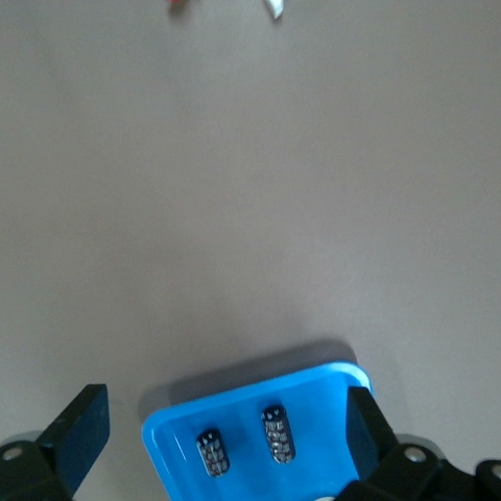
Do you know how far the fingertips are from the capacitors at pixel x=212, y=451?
About 0.340 m
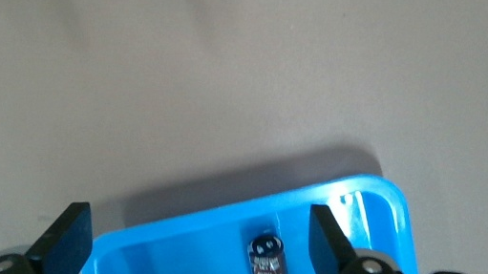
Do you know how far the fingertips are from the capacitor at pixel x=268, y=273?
About 0.165 m
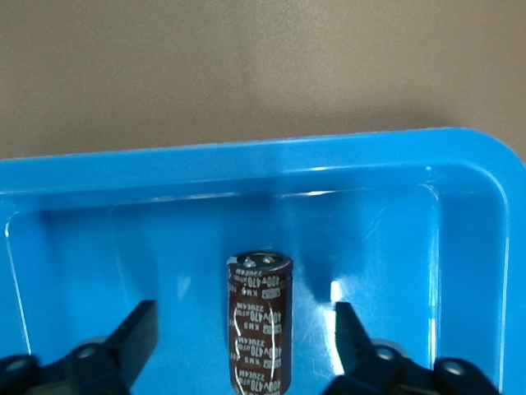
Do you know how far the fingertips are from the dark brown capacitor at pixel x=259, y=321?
About 0.034 m
